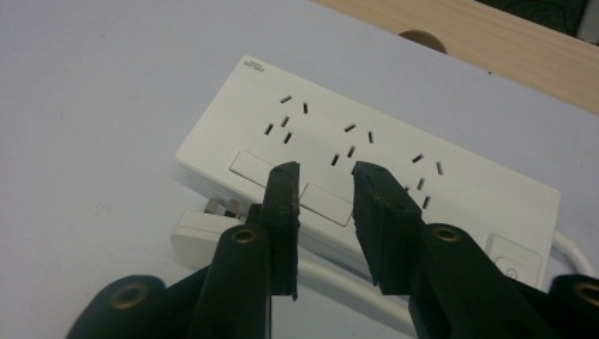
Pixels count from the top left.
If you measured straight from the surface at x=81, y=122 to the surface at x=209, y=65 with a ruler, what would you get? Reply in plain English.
Roughly 9.8 centimeters.
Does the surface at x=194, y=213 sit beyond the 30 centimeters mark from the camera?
No
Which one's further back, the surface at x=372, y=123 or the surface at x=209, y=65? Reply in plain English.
The surface at x=209, y=65 lies farther out.
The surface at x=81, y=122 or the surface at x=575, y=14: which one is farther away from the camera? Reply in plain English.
Farther: the surface at x=575, y=14
